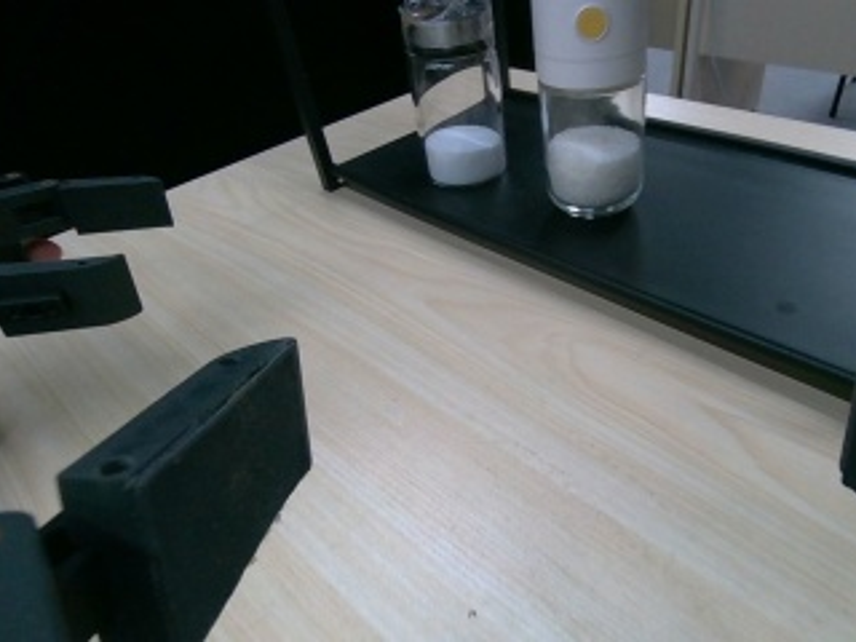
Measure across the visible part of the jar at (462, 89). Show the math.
Actual size ≈ 5.7 cm
Endpoints: (413, 96), (501, 84)
Size in the image = √((501 − 413)² + (96 − 84)²) = 89 px
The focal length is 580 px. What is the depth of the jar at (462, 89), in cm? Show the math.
Distance from the camera = focal length × actual size ÷ size in the image = 580 × 5.7 ÷ 89 = 37.1 cm
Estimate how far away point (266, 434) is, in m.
0.071
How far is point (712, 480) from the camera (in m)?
0.222
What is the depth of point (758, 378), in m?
0.261
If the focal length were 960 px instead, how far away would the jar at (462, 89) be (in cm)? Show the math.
Distance from the camera = focal length × actual size ÷ size in the image = 960 × 5.7 ÷ 89 = 61.5 cm
